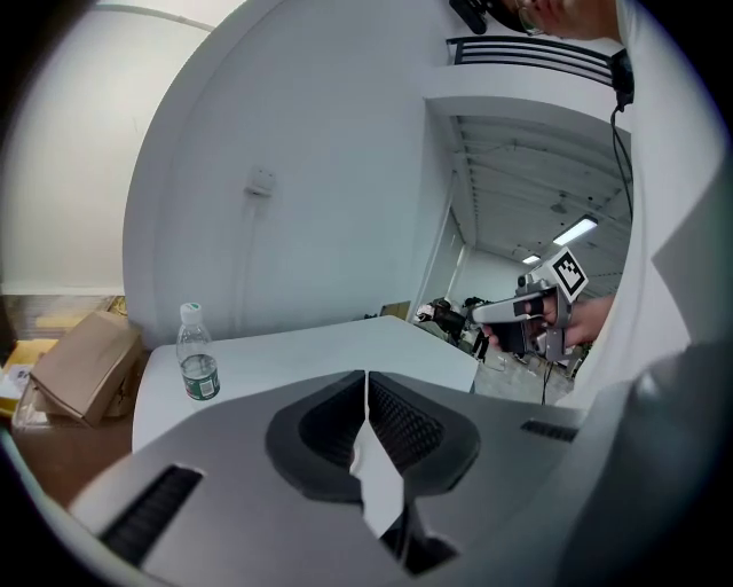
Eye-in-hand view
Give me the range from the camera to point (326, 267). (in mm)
That's 777 mm.

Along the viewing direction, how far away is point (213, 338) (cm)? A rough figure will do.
46 cm.

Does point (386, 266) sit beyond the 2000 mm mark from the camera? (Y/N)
N

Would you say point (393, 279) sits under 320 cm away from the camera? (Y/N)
Y

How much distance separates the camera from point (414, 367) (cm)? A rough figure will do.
59 cm or so.

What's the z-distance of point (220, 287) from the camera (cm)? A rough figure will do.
It's 44 cm away.

